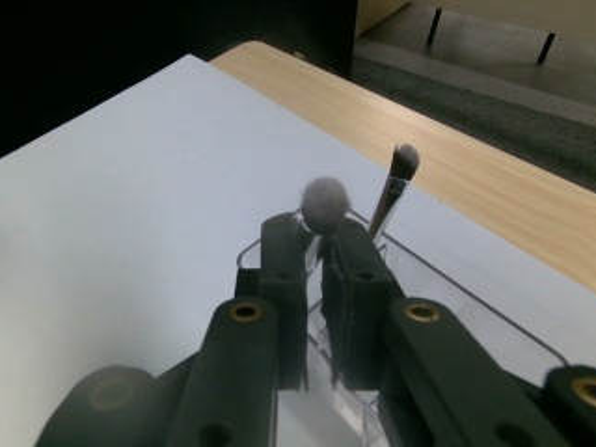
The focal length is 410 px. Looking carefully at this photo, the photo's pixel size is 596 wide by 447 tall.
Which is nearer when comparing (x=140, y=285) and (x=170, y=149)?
(x=140, y=285)

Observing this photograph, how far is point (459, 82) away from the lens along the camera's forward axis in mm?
1535

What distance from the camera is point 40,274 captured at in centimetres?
32.8

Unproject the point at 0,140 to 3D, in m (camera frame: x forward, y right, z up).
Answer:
(0.700, -0.541, 0.151)

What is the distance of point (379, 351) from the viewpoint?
7.9cm

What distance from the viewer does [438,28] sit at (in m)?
1.779

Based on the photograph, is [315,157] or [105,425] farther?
[315,157]

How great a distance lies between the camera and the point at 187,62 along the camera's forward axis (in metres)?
0.520

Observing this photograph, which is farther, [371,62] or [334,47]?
[371,62]

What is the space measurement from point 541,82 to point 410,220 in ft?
4.814

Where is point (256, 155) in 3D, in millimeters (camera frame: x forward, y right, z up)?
(388, -41, 65)

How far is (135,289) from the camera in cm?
30.8

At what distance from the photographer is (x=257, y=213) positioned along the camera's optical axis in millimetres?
341

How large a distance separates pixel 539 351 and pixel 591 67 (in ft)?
5.385

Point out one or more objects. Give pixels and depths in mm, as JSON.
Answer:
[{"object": "makeup brush", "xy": [323, 207], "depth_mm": 86}]

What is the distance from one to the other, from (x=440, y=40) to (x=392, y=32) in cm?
21.6

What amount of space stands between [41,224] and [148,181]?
0.106 m

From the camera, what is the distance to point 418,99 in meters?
1.510
